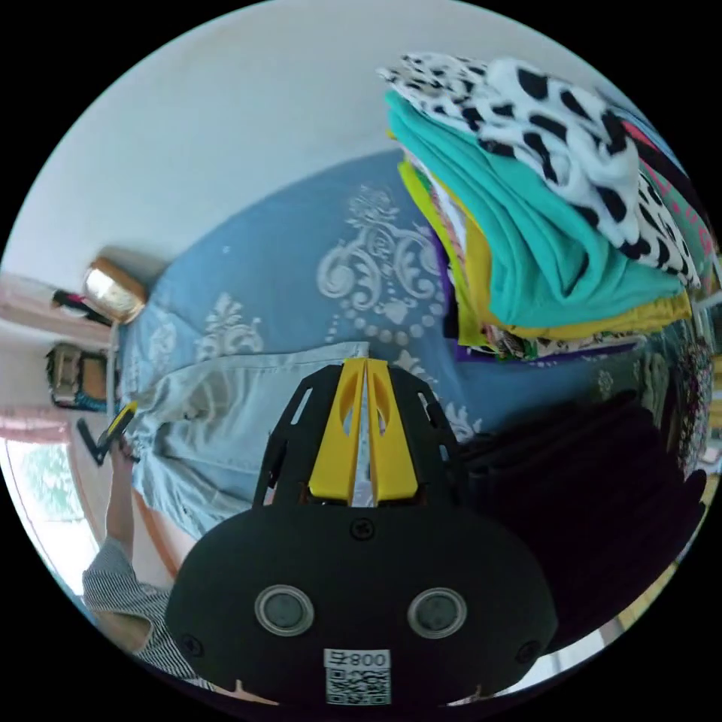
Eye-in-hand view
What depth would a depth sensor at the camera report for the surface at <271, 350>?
Approximately 0.350 meters.
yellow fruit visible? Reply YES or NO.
NO
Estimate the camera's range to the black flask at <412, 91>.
I don't see any black flask in this image.
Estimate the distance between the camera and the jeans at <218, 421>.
I'd say 0.377 meters.
